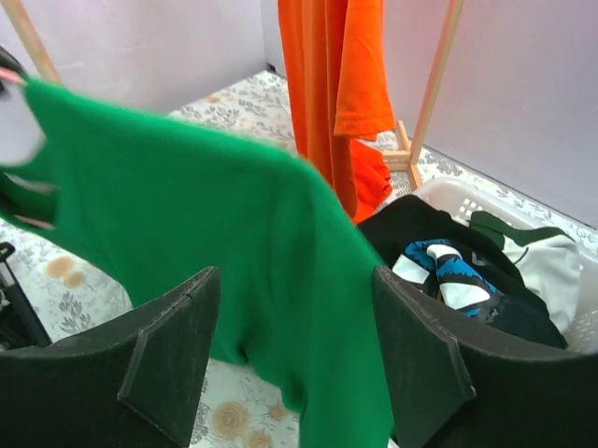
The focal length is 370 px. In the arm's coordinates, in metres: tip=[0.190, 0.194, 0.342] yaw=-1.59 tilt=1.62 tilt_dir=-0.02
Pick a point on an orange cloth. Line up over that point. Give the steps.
Orange cloth: at (331, 36)
Where the gripper would land: below the picture
Offset right in the picture ~ 0.029 m
Offset up in the picture ~ 0.272 m
Picture right, in the arm's axes = (cos(yaw), sin(yaw)) = (cos(-1.59), sin(-1.59)) = (-0.019, -1.000)
Picture up, in the arm's axes = (-sin(yaw), cos(yaw)) = (1.000, -0.019)
Move = offset right * picture right + offset up * picture up = 0.029 * (-0.019, -1.000) + 0.272 * (1.000, -0.019) = (0.271, -0.034) m
Goal = tip + move = (0.190, 0.194) + (0.271, -0.034) = (0.461, 0.160) m
Distance to move = sqrt(0.271**2 + (-0.034)**2) = 0.273 m
Lined up to begin with (within 0.02 m)? 0.273 >= 0.02, so no
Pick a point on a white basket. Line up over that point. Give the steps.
White basket: at (449, 195)
Where the gripper would land: below the picture
Offset right in the picture ~ 0.210 m
Offset up in the picture ~ 0.305 m
Picture right, in the arm's axes = (cos(yaw), sin(yaw)) = (cos(-1.59), sin(-1.59)) = (-0.019, -1.000)
Picture up, in the arm's axes = (-sin(yaw), cos(yaw)) = (1.000, -0.019)
Move = offset right * picture right + offset up * picture up = 0.210 * (-0.019, -1.000) + 0.305 * (1.000, -0.019) = (0.301, -0.216) m
Goal = tip + move = (0.190, 0.194) + (0.301, -0.216) = (0.491, -0.022) m
Distance to move = sqrt(0.301**2 + (-0.216)**2) = 0.370 m
Lined up to begin with (within 0.02 m)? 0.370 >= 0.02, so no
